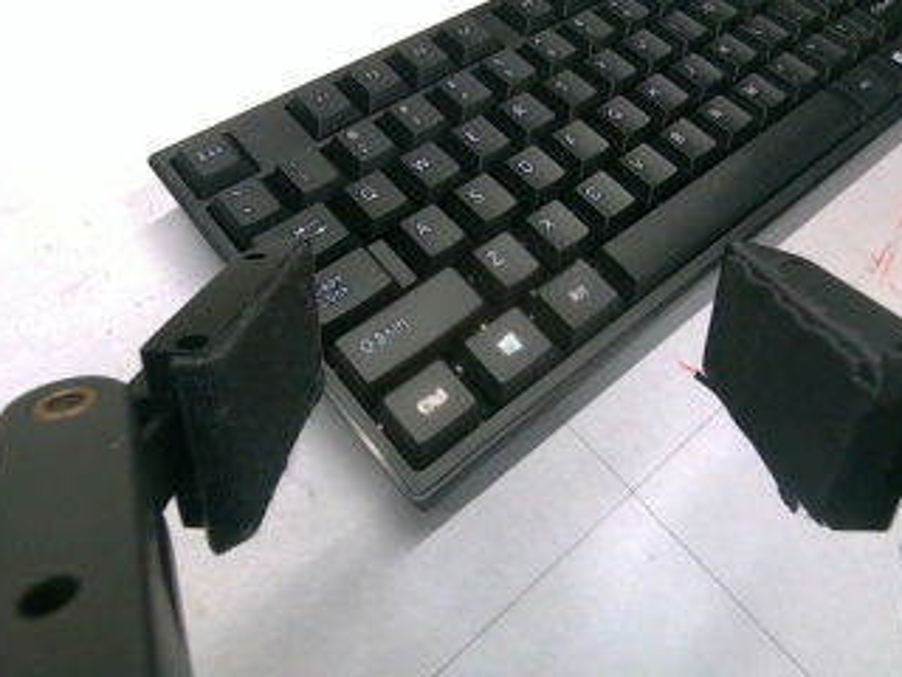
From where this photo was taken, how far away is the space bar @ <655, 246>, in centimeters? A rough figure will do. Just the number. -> 17
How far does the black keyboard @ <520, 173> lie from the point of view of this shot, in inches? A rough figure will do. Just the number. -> 7
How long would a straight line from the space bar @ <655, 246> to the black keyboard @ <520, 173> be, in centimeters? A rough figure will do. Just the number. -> 4
